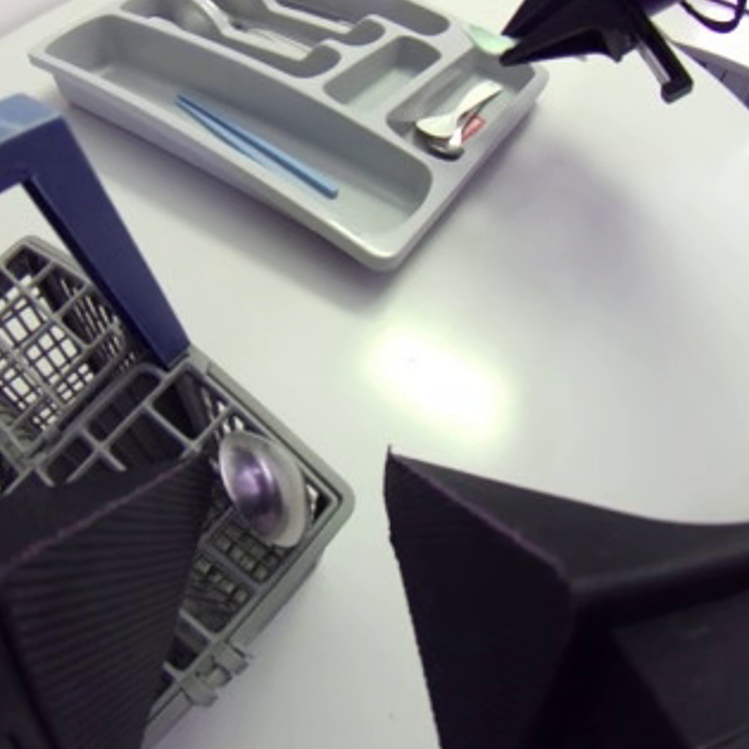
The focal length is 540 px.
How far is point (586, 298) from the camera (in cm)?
31.1
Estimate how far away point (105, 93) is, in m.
0.340
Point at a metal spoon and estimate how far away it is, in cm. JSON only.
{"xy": [260, 469], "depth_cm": 10.2}
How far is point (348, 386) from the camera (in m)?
0.279
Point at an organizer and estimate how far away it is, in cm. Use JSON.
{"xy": [274, 34], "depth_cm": 46.4}
